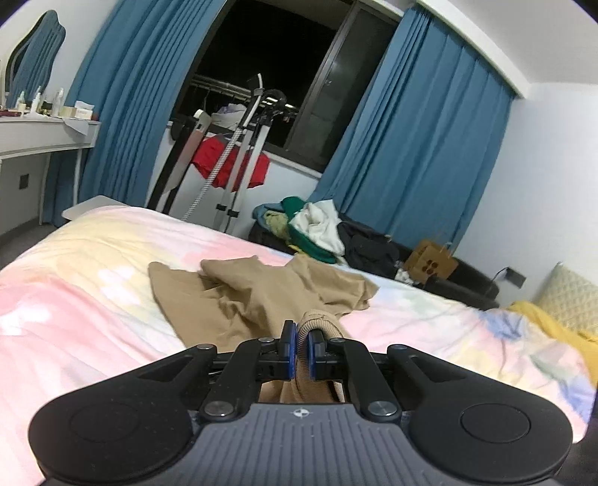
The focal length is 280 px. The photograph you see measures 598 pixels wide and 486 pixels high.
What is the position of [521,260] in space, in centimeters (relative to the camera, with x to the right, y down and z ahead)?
(158.4, -1.0, 155.1)

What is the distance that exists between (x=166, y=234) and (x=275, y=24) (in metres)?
2.014

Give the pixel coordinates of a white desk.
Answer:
(45,138)

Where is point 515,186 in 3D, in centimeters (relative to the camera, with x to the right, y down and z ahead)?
(172.0, -60.2, 169.6)

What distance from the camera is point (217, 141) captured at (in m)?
1.215

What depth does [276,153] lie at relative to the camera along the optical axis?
170.6 centimetres

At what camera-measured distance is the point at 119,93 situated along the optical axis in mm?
1290

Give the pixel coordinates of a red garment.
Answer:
[232, 161]

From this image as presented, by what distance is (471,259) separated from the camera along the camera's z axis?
2.038m

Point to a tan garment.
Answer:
(262,292)

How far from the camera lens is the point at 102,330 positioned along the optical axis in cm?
22.0

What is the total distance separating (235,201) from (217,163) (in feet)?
0.594

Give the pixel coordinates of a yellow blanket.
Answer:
(553, 325)

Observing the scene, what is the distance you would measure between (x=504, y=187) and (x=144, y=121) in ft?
8.936

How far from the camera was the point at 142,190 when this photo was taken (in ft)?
5.089

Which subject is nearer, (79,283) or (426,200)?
(79,283)

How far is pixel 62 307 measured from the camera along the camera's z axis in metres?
0.209

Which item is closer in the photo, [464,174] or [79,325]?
[79,325]

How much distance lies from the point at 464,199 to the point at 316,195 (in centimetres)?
133.0

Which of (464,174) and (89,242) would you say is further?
(464,174)

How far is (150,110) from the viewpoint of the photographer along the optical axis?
4.537 feet
